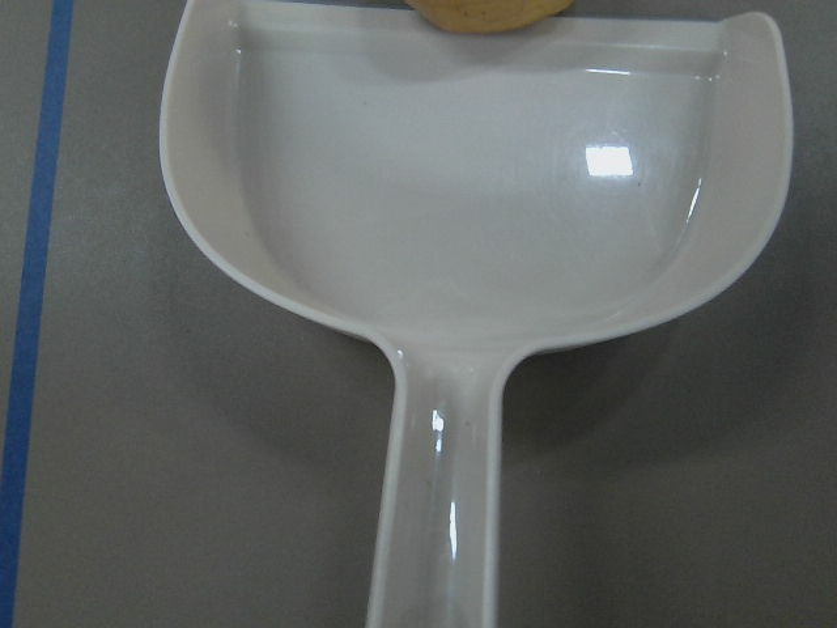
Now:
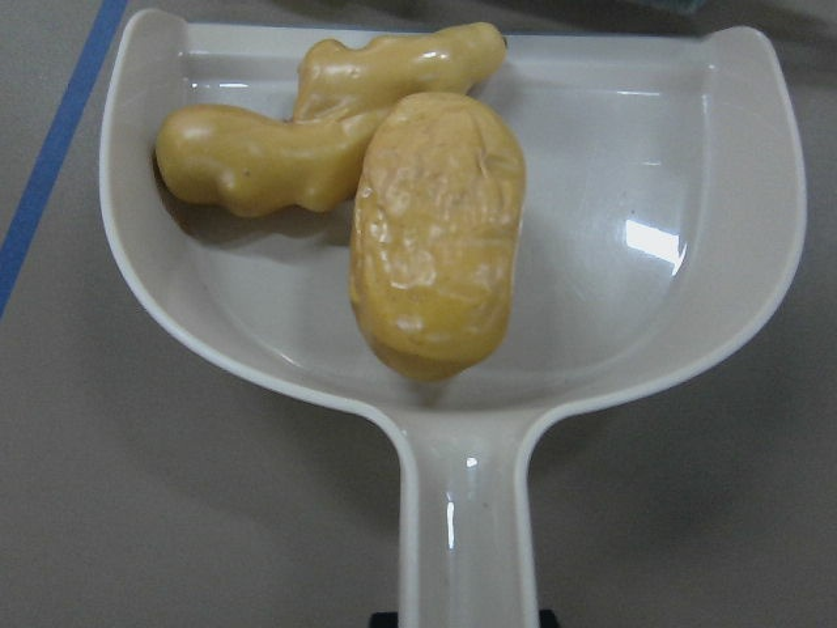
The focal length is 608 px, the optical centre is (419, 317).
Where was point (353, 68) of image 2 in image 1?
moved
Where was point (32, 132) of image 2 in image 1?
[1, 334]
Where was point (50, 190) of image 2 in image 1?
[33, 385]
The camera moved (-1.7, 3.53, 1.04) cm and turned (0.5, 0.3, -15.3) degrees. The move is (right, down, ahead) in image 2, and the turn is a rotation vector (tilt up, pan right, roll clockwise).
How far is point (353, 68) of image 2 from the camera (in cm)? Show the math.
In image 1: it moved, so can't triangulate
Estimated depth ≈ 20.4 cm
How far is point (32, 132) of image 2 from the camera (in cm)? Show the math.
In image 1: (1, 334)
Lens distortion: small
With the camera's turn undone = (1, 334) rotated by (-0.5, -0.3, 15.3) degrees = (6, 228)
Disparity in y = 228 - 132 = 96 px
Pixels from centre = 228 - 317 = -89 px
Depth = (focal length · move down - pixels from centre · move ahead) / disparity = (608 · 3.53 - (-89) · 1.04) / 96 = (2146.24 - (-92.56)) / 96 = 2238.8 / 96 = 23.3 cm
